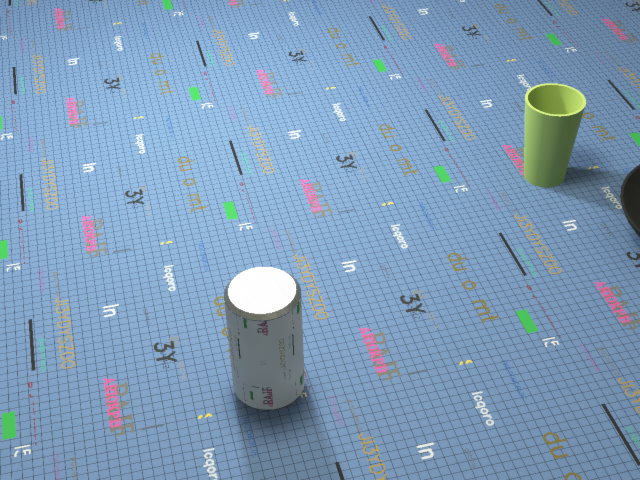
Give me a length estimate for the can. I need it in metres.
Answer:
0.131
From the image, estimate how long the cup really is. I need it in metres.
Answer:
0.115
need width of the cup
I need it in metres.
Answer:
0.055
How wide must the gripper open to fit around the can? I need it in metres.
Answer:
0.064
